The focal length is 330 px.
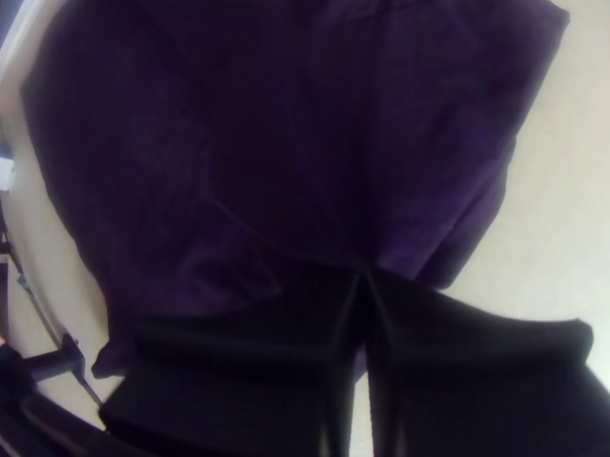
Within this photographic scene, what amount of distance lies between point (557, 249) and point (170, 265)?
0.25 metres

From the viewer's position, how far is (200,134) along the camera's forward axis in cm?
20.8

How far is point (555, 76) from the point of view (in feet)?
0.47

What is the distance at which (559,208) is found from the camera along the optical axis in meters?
0.15

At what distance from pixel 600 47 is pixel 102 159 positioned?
389 millimetres

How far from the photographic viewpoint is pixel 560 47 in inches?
5.43

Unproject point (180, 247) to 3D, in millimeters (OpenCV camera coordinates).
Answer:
(-85, 15, 214)

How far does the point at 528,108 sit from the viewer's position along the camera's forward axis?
0.482ft

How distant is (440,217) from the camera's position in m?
0.16

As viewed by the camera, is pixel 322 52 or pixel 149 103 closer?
pixel 322 52

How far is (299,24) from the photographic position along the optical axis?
0.18 meters

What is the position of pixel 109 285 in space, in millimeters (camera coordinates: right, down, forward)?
(-164, 51, 235)

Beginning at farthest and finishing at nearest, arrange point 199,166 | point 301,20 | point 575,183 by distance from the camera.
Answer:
point 199,166 > point 301,20 > point 575,183

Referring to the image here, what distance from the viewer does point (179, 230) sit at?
0.21 m

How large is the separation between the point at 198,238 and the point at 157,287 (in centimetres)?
5.6

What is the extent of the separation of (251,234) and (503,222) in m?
0.15

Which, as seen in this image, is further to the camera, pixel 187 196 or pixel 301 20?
pixel 187 196

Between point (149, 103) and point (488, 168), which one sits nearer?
point (488, 168)

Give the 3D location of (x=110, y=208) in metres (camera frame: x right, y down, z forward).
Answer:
(-0.159, -0.011, 0.232)

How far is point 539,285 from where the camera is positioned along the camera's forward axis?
0.15 m

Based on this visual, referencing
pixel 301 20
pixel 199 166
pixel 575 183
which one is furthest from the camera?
pixel 199 166

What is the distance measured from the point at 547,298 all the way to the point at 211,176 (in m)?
0.22

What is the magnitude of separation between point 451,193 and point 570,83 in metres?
0.12
